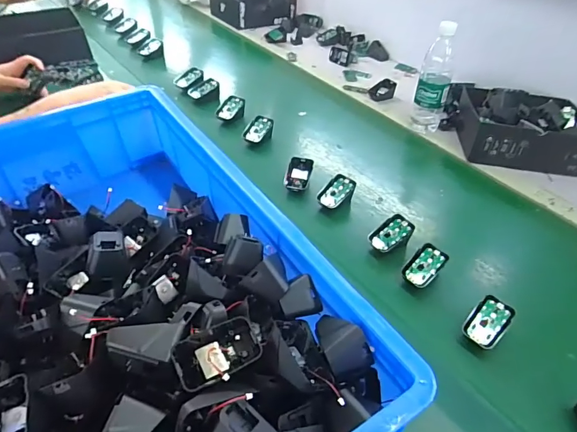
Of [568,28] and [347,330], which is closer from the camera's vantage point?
[347,330]

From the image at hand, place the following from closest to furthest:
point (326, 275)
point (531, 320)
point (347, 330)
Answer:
point (347, 330) < point (326, 275) < point (531, 320)

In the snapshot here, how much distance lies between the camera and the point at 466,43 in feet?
3.688

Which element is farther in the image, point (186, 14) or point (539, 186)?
point (186, 14)

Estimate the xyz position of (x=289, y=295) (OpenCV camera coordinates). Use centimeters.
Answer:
(0.1, 8.2, 42.9)

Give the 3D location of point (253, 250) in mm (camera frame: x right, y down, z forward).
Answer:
(-37, 37, 451)

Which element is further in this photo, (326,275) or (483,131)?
(483,131)

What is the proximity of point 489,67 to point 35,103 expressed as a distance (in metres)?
1.059

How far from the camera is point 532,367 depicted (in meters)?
0.804

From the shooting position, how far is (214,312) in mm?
391

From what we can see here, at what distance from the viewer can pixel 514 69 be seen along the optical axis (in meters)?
1.025

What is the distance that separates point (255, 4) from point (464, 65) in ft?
2.275

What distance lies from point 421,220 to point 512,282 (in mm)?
257

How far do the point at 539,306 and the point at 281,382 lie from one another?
0.632m

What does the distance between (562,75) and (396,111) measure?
0.384 meters

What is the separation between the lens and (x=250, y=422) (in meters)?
0.327

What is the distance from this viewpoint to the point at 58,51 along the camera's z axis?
3.730ft

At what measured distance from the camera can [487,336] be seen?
504mm

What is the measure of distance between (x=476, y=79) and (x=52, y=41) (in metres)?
1.140

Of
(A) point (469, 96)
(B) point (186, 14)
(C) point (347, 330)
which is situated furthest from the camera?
(B) point (186, 14)

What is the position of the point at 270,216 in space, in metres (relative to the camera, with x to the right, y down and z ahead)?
(-0.021, 0.000, 0.490)

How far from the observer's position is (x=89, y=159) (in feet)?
2.381

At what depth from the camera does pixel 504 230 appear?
0.817m
